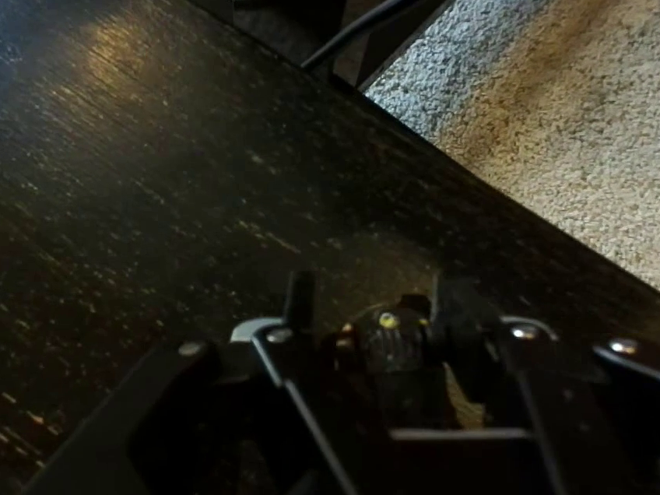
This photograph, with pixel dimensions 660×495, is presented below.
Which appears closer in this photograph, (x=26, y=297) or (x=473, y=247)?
(x=26, y=297)

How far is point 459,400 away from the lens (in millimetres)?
170

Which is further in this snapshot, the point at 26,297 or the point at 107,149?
the point at 107,149

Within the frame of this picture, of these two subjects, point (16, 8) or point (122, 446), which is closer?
point (122, 446)

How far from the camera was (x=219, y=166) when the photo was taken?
0.614 feet

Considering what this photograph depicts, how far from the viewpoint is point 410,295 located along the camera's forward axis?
0.595ft

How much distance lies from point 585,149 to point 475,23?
21.4cm

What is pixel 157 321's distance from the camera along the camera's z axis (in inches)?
6.55

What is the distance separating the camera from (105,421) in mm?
95

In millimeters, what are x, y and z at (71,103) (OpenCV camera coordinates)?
(-89, -49, 188)

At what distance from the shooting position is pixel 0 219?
6.70 inches

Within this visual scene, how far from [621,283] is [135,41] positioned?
0.18 metres

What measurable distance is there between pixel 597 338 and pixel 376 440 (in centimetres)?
12.4

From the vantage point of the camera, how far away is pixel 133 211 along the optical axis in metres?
0.18

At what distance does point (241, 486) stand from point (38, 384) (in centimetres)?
6.4

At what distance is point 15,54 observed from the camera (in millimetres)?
192

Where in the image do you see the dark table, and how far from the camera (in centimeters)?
(83,231), 17.3 centimeters

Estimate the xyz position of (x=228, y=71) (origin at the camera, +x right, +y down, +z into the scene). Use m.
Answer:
(-0.036, -0.063, 0.200)
